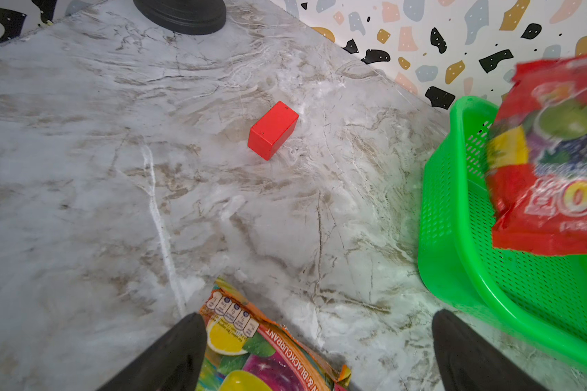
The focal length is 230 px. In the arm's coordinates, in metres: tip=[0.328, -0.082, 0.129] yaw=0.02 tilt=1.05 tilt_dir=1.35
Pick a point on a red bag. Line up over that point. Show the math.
Red bag: pixel (571, 175)
Going straight down, the gripper lands at: (268, 331)
Offset right in the picture: about 0.193 m
Offset up in the picture: about 0.094 m
Picture right, in the arm's axes = (cos(yaw), sin(yaw)) = (cos(0.02), sin(0.02)) = (1.000, 0.020)
Picture up, in the arm's axes = (-sin(yaw), cos(yaw)) = (-0.020, 1.000)
Move = offset right * picture right + offset up * picture up = 0.193 * (1.000, 0.020) + 0.094 * (-0.020, 1.000) = (0.191, 0.098) m
Target = tip + move = (0.328, -0.082) + (0.191, 0.098) = (0.519, 0.016) m
Length of the move = sqrt(0.191^2 + 0.098^2) = 0.215 m
Lined up to begin with (within 0.02 m)? 0.215 >= 0.02, so no
